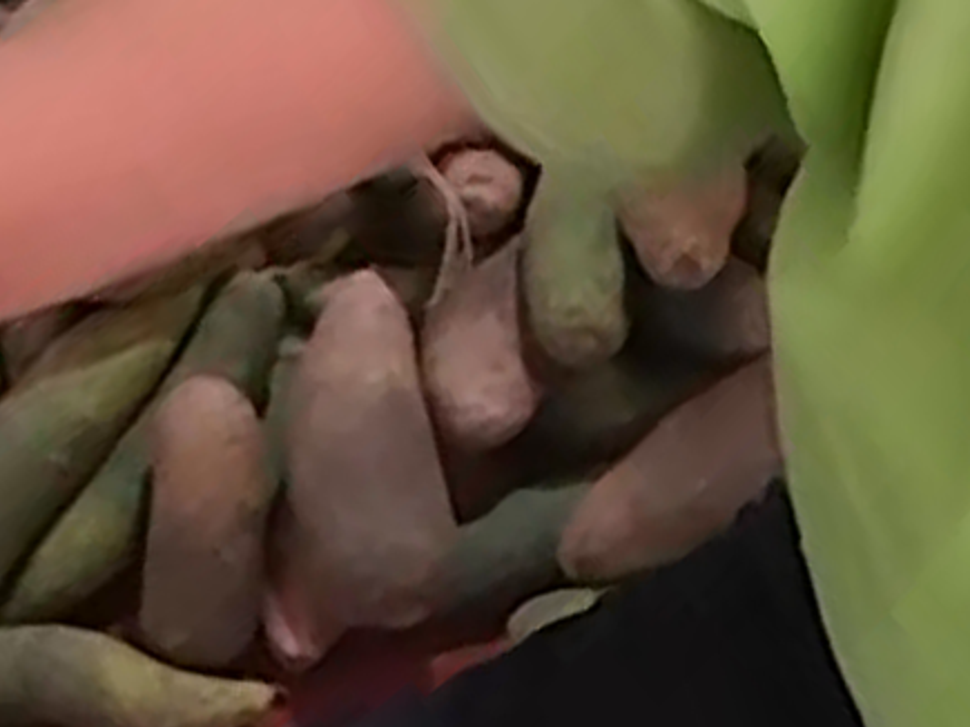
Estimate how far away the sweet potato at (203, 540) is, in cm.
83.9
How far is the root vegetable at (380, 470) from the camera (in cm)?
85.9
